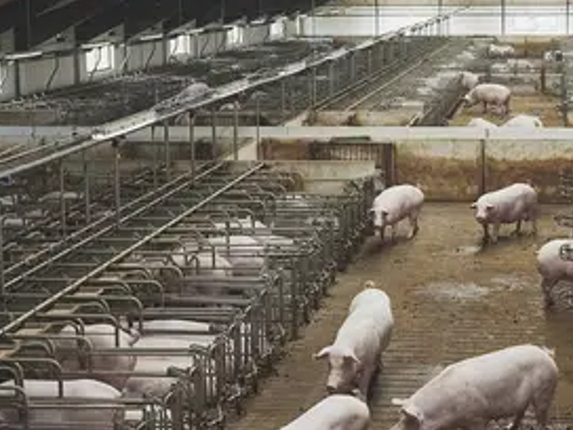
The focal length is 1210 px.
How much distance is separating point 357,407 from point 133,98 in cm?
1790

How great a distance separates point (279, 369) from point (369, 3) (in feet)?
146

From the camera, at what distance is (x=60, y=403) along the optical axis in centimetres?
846

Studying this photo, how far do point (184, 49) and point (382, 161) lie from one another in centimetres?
2437

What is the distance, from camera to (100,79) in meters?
34.2

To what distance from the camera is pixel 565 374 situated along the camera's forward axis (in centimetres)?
1168

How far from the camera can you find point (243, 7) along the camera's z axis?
40807mm

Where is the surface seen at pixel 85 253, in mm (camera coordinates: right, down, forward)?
(-2103, 404, 13080)

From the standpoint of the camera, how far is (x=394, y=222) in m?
16.9

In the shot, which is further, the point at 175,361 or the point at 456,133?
the point at 456,133

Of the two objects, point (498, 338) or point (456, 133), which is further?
point (456, 133)

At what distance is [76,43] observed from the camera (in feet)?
103

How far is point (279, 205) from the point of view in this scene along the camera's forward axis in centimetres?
1546

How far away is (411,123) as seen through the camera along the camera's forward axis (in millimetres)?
22698

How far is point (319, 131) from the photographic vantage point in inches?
799

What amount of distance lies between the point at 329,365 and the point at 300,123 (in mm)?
11722

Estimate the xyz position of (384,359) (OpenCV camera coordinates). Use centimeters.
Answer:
(100, 147, 1231)

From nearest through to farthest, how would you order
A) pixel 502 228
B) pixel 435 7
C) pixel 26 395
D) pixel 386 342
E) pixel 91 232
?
1. pixel 26 395
2. pixel 386 342
3. pixel 91 232
4. pixel 502 228
5. pixel 435 7

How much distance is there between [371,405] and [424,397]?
1.57 metres

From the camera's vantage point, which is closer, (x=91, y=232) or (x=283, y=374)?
(x=283, y=374)

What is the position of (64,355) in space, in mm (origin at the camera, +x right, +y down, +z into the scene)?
(-1753, 1109, 9931)

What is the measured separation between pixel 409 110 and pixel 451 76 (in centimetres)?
828

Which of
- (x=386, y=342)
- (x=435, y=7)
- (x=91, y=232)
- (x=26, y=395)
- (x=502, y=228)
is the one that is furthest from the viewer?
(x=435, y=7)
